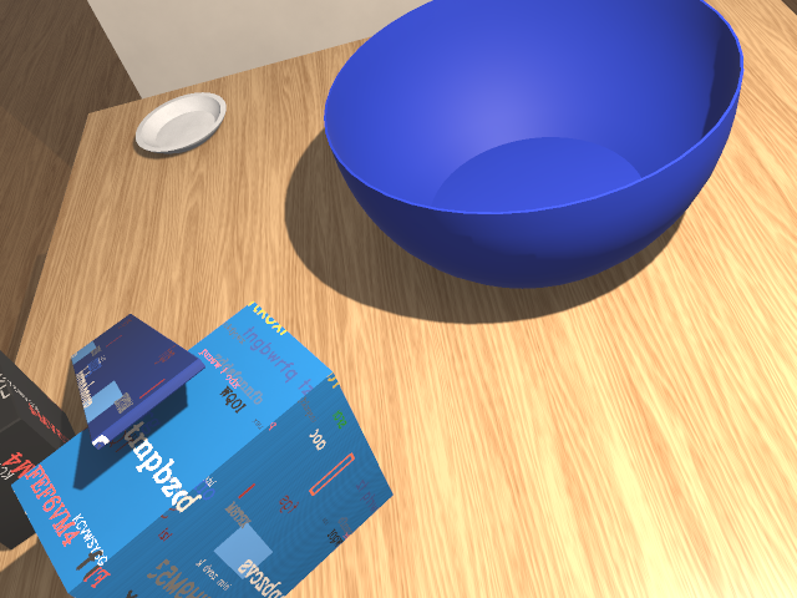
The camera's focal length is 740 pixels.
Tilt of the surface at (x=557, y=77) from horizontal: 61°
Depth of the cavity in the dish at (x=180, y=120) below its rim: 0.9cm
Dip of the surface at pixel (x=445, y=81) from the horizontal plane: 69°
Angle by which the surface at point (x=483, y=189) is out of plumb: 90°
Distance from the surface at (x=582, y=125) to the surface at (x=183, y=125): 33.4cm
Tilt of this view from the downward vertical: 43°
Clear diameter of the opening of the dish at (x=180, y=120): 7.0cm
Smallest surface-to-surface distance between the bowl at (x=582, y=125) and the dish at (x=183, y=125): 17.9cm
